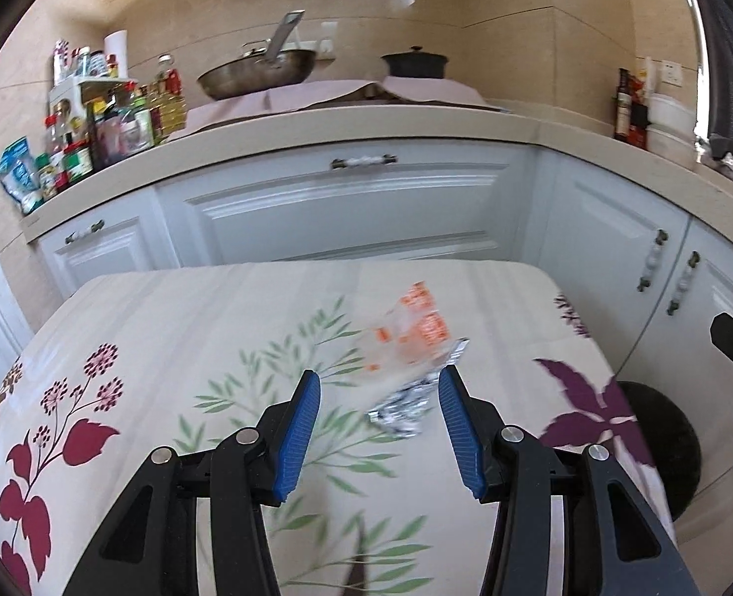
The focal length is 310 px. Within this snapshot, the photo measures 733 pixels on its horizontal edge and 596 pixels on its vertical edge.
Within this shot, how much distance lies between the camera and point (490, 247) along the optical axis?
0.708 metres

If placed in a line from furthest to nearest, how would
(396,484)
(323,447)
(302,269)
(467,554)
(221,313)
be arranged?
(302,269) > (221,313) > (323,447) > (396,484) > (467,554)

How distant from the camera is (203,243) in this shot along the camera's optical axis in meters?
0.533

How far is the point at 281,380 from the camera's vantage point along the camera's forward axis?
0.729ft

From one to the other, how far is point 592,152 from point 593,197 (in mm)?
95

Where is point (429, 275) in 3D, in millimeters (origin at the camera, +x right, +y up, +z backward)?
(69, 25, -331)

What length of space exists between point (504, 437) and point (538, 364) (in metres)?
0.176

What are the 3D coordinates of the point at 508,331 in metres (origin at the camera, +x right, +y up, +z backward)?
(0.127, -0.030, -0.251)

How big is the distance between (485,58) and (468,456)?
1.158 m

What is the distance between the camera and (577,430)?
160mm

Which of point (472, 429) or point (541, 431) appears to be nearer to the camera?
point (472, 429)

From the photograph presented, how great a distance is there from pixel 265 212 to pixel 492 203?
1.603 feet

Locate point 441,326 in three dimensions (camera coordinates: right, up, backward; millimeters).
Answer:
(59, -22, -232)

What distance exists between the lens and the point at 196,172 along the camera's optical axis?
44.7 cm

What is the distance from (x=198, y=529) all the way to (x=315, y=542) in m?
0.074

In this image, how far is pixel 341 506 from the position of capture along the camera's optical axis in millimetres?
143

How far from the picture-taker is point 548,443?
15.8cm

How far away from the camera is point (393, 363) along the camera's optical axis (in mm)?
232

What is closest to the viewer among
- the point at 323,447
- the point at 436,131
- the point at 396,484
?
the point at 396,484

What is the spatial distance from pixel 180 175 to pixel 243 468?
1.805ft

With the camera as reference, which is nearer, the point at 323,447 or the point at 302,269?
the point at 323,447

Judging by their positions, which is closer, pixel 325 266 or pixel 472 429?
pixel 472 429

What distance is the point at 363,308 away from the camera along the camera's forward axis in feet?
0.951
